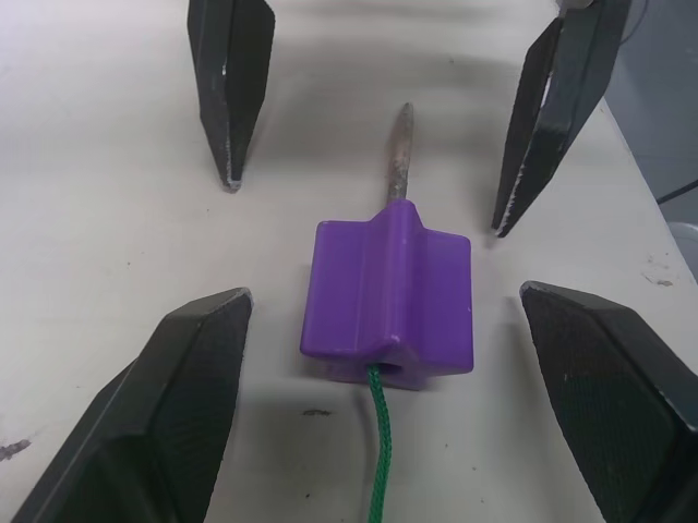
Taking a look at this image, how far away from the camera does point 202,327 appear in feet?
0.24

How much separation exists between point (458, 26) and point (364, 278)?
0.13 meters

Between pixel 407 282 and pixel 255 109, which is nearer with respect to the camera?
pixel 407 282

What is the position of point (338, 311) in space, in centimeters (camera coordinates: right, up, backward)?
(-0.2, -0.9, -8.1)

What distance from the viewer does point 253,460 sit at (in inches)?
3.35

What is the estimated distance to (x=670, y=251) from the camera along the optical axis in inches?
4.65

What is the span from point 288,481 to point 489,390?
47 mm

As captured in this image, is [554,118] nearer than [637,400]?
No

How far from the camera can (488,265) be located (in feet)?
0.37

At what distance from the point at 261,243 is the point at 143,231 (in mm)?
30

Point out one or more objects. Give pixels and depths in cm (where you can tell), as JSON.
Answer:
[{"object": "purple block", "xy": [389, 295], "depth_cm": 7.4}, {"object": "lace", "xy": [384, 455]}]

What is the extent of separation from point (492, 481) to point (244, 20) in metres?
0.12

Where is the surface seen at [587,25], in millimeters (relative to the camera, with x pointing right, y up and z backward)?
(52, 51, -93)

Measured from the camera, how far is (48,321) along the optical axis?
0.10 meters

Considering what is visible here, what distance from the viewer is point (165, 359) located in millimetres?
66

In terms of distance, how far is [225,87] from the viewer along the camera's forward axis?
0.334ft

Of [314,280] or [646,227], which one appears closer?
[314,280]

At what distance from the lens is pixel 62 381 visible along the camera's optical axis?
9.0cm
